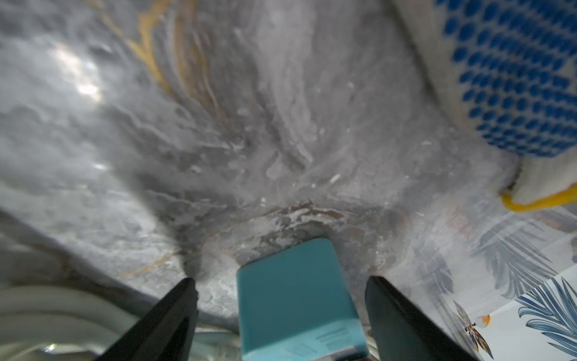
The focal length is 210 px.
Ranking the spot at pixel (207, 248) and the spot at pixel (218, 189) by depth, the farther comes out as the spot at pixel (207, 248).
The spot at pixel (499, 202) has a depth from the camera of 0.12 m.
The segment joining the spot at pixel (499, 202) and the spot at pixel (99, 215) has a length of 0.18 m.
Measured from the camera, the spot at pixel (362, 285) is 0.16 m away.
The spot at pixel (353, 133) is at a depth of 0.06 m.
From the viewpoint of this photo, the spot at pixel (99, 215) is 0.06 m away.
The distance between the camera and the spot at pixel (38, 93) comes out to 0.04 m.
